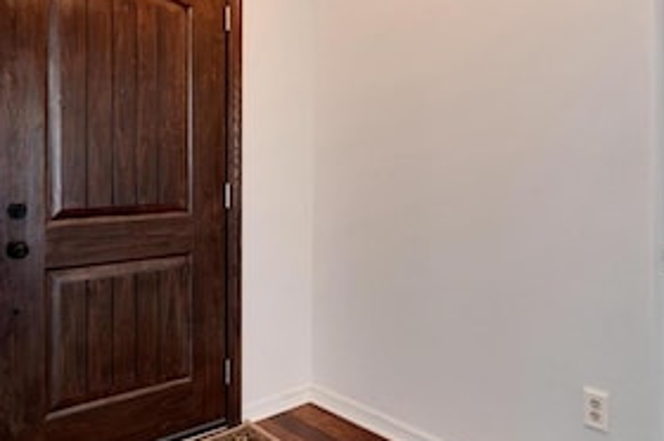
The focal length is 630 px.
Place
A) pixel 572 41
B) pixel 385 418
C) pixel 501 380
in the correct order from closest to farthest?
pixel 572 41 < pixel 501 380 < pixel 385 418

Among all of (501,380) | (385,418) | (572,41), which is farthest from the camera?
(385,418)

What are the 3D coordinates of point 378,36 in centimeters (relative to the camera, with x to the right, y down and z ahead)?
(21, -83, 272)

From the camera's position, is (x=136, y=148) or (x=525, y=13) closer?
(x=525, y=13)

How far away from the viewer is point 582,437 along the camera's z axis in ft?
7.02

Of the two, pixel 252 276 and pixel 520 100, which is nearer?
pixel 520 100

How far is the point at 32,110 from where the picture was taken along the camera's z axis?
2.31m

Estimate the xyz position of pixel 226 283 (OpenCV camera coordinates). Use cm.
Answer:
(-47, 26, 294)

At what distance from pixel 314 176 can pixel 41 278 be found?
4.31 feet

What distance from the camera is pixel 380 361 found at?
114 inches

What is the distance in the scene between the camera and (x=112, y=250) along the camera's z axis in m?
2.58

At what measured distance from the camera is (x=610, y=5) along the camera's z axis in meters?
1.89

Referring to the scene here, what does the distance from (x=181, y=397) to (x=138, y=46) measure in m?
1.49

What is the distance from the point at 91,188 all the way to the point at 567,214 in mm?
1769

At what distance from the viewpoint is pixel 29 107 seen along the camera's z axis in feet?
7.58

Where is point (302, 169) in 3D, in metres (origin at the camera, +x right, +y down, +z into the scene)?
(-0.14, -0.27, 3.15)

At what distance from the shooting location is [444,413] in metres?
2.63

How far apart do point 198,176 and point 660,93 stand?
6.06 feet

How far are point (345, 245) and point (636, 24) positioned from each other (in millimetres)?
1647

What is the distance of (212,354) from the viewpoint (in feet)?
9.60

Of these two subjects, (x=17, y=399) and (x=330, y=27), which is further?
(x=330, y=27)

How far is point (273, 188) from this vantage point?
306cm

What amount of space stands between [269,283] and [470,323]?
1048 mm
